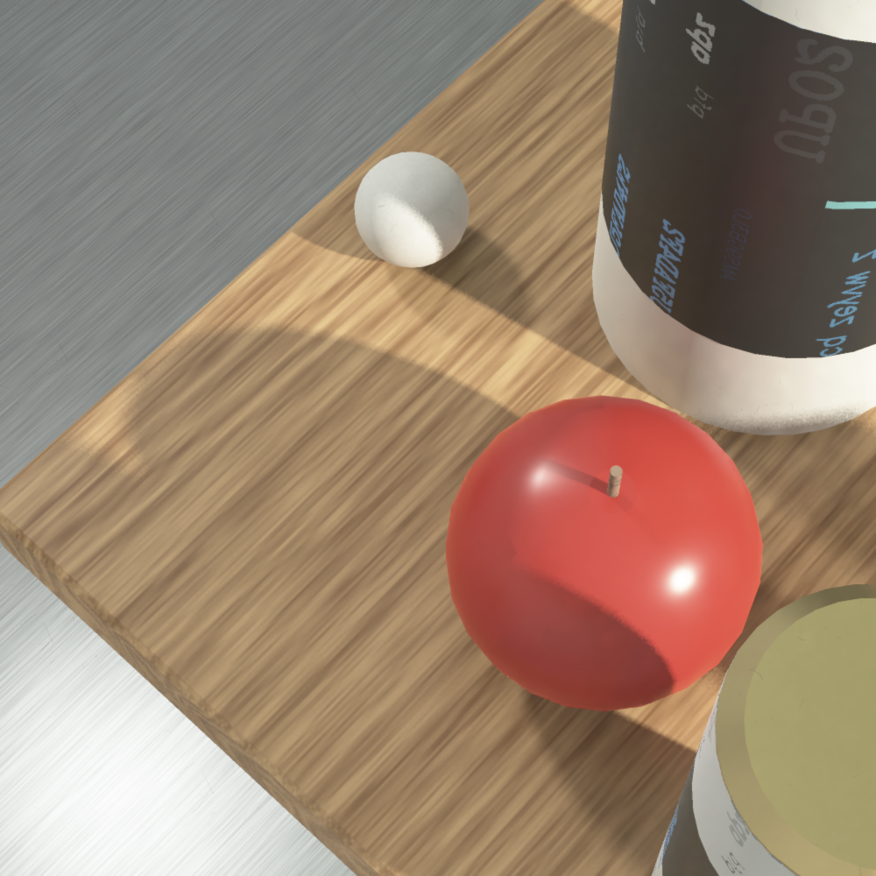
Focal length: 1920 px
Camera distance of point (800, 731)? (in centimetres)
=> 30.3 centimeters
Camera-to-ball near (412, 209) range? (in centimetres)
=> 47.4 centimeters
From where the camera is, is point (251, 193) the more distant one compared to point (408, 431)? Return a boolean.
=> True
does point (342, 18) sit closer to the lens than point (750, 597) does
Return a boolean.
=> False
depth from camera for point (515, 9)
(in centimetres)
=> 170.3 centimeters
